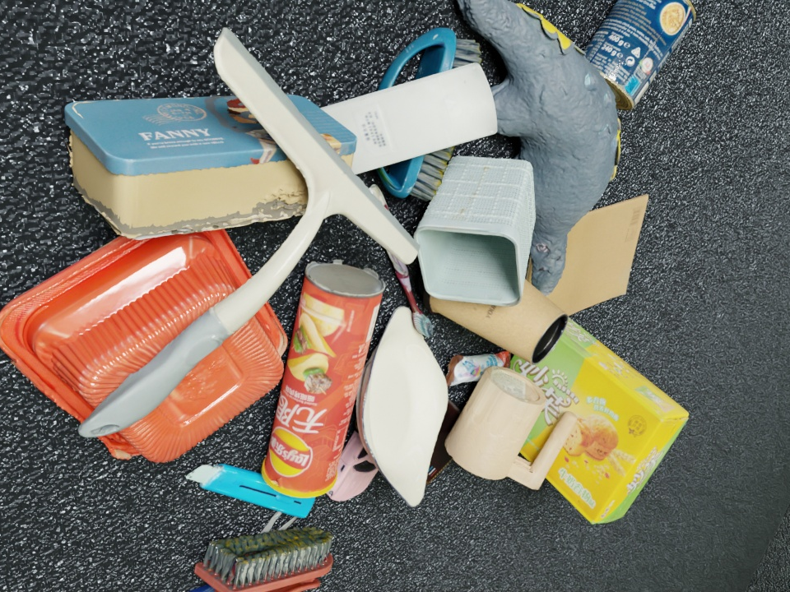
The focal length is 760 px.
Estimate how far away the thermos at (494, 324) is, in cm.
75.2
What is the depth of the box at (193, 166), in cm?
49.5
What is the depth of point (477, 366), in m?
0.873
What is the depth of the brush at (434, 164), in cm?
62.1
